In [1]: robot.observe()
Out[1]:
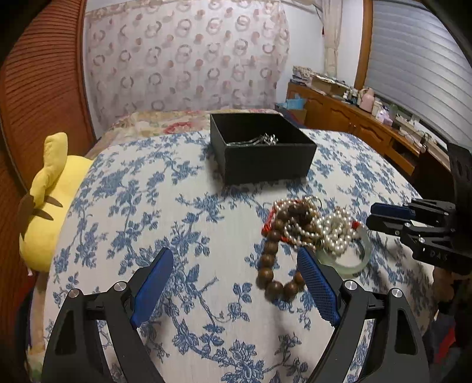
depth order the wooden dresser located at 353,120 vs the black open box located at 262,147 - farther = wooden dresser
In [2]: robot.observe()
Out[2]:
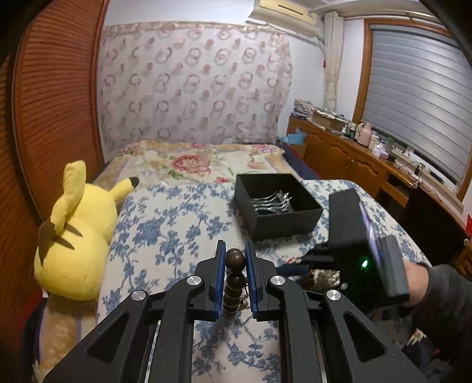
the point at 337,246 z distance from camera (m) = 0.10
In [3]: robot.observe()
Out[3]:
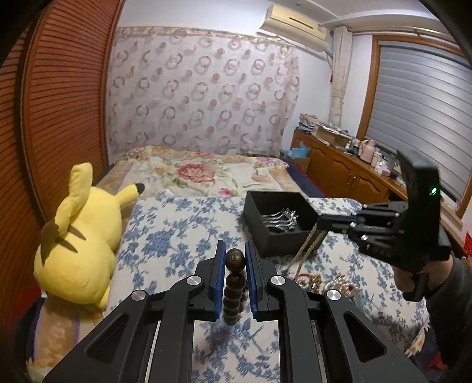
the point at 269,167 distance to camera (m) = 1.40
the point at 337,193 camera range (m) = 1.61
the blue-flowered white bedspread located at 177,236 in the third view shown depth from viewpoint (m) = 0.31
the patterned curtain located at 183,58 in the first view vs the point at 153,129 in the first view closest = point at 153,129 in the first view
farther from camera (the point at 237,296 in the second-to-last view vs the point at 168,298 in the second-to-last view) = point at 237,296 in the second-to-last view
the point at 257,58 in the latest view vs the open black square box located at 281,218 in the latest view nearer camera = open black square box located at 281,218 in the latest view
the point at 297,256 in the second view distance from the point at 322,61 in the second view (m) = 2.73
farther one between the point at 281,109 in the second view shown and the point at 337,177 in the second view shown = point at 281,109 in the second view shown
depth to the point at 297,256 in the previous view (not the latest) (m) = 0.27
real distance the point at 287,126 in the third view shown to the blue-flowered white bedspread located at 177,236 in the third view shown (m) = 2.34
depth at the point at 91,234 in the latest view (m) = 0.38
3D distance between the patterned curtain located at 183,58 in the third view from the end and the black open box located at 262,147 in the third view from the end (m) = 1.99
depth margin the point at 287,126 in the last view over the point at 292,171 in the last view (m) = 0.80
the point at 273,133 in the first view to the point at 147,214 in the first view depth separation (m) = 0.13
